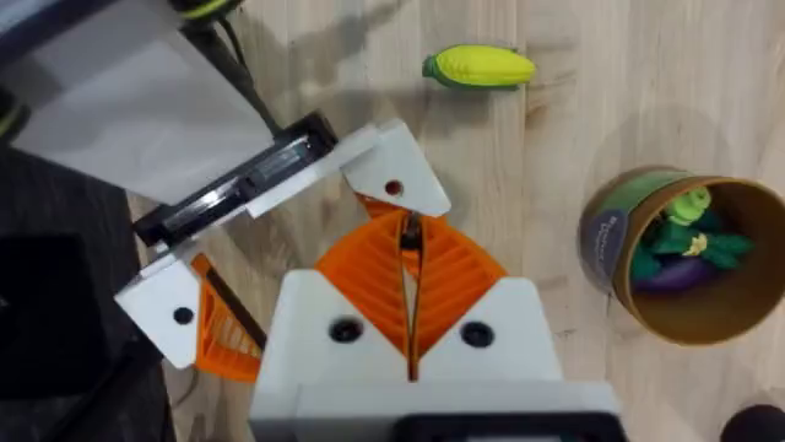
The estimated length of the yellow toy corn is 91 millimeters.
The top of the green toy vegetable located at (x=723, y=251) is 84 millimeters above the tabletop.
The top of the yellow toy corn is 29 millimeters above the tabletop.
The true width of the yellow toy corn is 33 millimeters.
